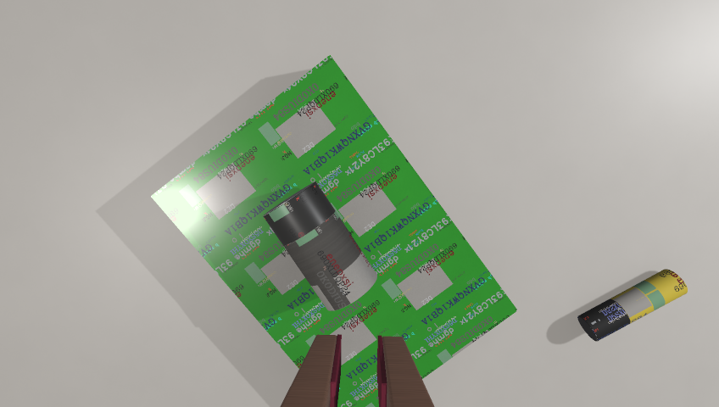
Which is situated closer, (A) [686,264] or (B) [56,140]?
(B) [56,140]

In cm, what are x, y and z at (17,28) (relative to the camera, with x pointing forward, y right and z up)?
(22.9, -20.0, 10.2)

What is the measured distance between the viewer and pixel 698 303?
0.27 m

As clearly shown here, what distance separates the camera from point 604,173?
0.836 feet

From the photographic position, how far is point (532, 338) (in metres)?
0.27

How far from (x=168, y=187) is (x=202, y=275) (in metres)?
0.07

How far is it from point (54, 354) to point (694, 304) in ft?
1.42

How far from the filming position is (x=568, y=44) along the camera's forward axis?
0.24 meters

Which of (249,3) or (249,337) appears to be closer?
(249,3)

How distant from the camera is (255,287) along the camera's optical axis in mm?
229

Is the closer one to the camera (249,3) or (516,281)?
(249,3)

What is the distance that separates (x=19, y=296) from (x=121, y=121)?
132mm

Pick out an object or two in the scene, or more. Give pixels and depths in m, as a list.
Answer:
- battery [322, 247]: 0.193 m
- book [374, 207]: 0.225 m

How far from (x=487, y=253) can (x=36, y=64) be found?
11.84 inches

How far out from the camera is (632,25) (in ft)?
0.79

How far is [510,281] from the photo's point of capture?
0.26 metres

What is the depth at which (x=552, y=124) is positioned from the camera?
249mm

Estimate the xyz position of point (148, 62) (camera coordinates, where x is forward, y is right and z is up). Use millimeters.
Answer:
(235, -126, 84)
